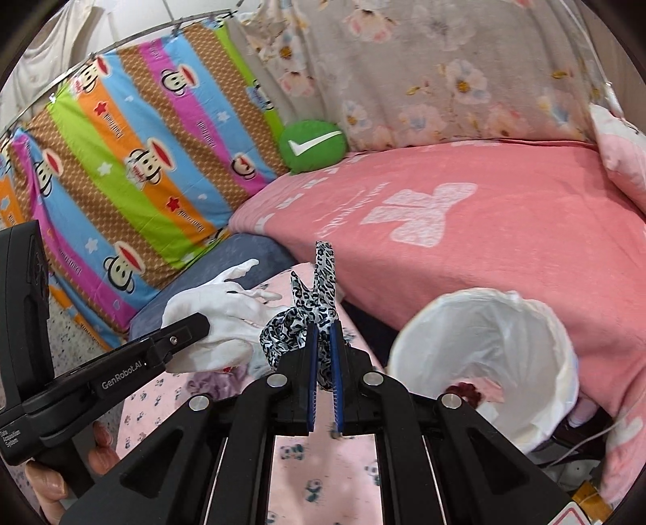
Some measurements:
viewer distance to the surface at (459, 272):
14 in
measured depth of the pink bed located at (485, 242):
14 in
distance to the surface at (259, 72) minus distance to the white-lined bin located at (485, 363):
22 in
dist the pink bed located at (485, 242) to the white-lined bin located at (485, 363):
9 in
